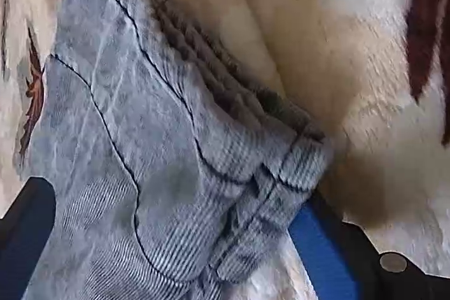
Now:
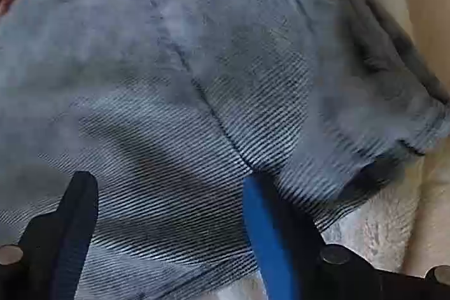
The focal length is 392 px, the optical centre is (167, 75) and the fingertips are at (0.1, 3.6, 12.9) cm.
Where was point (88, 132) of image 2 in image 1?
[84, 227]
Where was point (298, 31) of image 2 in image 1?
[174, 108]
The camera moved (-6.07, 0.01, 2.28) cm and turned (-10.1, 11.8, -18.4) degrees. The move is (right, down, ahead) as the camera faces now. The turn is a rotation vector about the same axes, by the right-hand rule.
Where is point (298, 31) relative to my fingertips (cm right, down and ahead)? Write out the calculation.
Same point in image 1: (174, 108)
Lens distortion: small
With the camera's turn undone = (174, 108) rotated by (10.1, -11.8, 18.4) degrees = (94, 27)
Shift in x = 94 - 298 = -204 px
Pixels from centre = 94 - 167 = -73 px
Depth = (focal length × move right - pixels from centre × move ahead) / shift = (392 × (-6.07) - (-73) × 2.28) / (-204) = (-2379.44 - (-166.44)) / (-204) = -2213 / (-204) = 10.8 cm
Right of the camera ≈ 3.8 cm
Down from the camera ≈ -1.3 cm
Offset = (right, down, depth) - fingertips = (3.8, -1.3, 10.8) - (0.1, 3.6, 12.9) = (3.7, -4.9, -2.1) cm
If I closed now, would that point be between the fingertips? no
